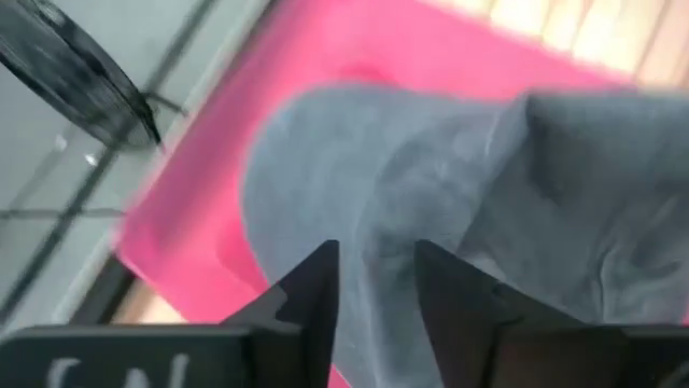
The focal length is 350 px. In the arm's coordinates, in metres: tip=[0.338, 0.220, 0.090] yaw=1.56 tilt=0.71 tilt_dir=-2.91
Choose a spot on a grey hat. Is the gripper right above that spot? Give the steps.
Grey hat: pixel (376, 233)
Going straight down, the gripper lands at: (379, 258)
Error right in the image ≈ -0.001 m
Error up in the image ≈ 0.008 m
Image right, in the arm's axes = (cos(yaw), sin(yaw)) = (cos(1.56), sin(1.56)) = (0.011, 1.000)
Image up, in the arm's axes = (-sin(yaw), cos(yaw)) = (-1.000, 0.011)
Move = error right × image right + error up × image up = -0.001 × (0.011, 1.000) + 0.008 × (-1.000, 0.011) = (-0.008, -0.001) m
New position = tip + move = (0.338, 0.220) + (-0.008, -0.001) = (0.330, 0.219) m
Length of the move = √((-0.008)² + (-0.001)²) = 0.008 m
Lined up (within 0.02 m)? 0.008 < 0.02, so yes
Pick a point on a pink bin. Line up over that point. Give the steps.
Pink bin: pixel (215, 248)
Going straight down, the gripper lands at: (379, 258)
Error right in the image ≈ -0.115 m
Error up in the image ≈ 0.026 m
Image right, in the arm's axes = (cos(yaw), sin(yaw)) = (cos(1.56), sin(1.56)) = (0.011, 1.000)
Image up, in the arm's axes = (-sin(yaw), cos(yaw)) = (-1.000, 0.011)
Move = error right × image right + error up × image up = -0.115 × (0.011, 1.000) + 0.026 × (-1.000, 0.011) = (-0.027, -0.115) m
New position = tip + move = (0.338, 0.220) + (-0.027, -0.115) = (0.311, 0.105) m
Length of the move = √((-0.027)² + (-0.115)²) = 0.118 m
Lined up before moving (within 0.02 m)? 0.118 ≥ 0.02, so no
